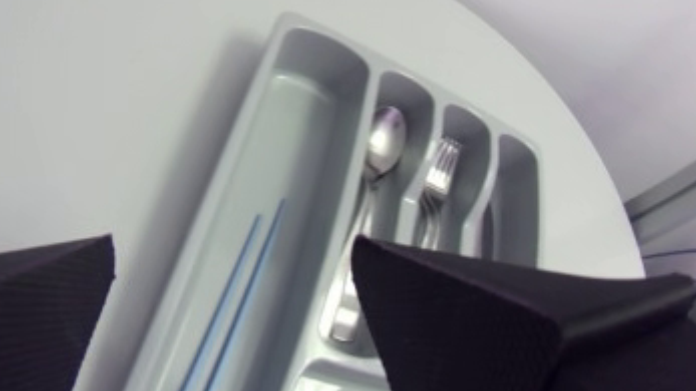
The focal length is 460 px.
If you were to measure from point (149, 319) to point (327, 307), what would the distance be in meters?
0.123

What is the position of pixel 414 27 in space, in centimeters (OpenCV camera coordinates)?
(8.4, -19.2, 50.7)

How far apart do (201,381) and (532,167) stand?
1.122ft

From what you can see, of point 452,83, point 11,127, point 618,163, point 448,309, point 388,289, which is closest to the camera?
point 448,309

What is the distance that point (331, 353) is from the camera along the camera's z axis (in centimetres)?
26.7

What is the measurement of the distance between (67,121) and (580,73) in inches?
29.20

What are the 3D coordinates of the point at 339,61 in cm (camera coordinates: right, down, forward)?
(-0.5, -11.0, 36.7)

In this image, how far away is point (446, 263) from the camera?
0.274ft

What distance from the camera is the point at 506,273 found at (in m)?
0.075

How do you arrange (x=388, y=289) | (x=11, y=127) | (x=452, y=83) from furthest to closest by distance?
(x=452, y=83) → (x=11, y=127) → (x=388, y=289)

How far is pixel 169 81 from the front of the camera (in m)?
0.334

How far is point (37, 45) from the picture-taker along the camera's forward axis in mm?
287

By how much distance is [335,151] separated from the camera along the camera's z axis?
0.348 m

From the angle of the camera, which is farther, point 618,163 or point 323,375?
point 618,163

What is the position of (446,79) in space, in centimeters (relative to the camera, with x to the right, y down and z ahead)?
(11.4, -12.6, 49.5)

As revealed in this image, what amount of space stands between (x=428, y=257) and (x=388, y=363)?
28 mm

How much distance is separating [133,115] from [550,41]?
2.020 ft

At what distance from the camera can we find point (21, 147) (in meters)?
0.257

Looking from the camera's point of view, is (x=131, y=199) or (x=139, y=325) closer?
(x=139, y=325)

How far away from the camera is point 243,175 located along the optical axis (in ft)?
1.093

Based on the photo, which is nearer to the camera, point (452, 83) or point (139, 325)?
point (139, 325)

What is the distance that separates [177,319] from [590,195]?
20.76 inches

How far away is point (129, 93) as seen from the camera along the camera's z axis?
0.313m
